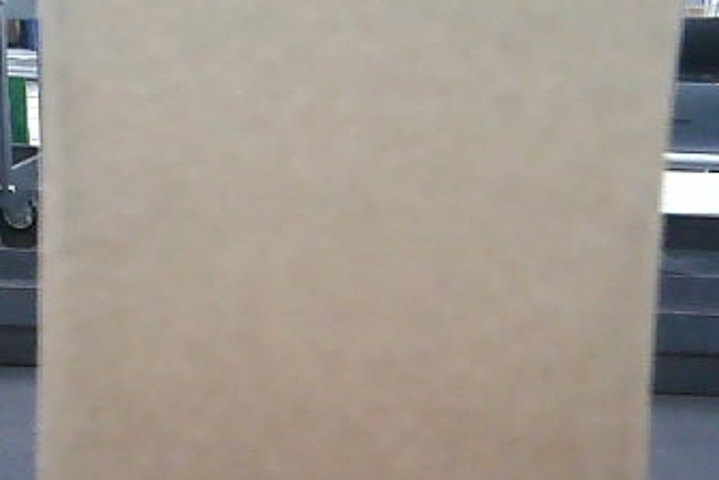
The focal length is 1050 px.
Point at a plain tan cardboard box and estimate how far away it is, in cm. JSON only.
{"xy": [355, 88], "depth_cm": 8.3}
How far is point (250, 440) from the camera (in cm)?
8.7
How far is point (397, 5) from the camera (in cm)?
8.3
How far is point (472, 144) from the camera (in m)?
0.084
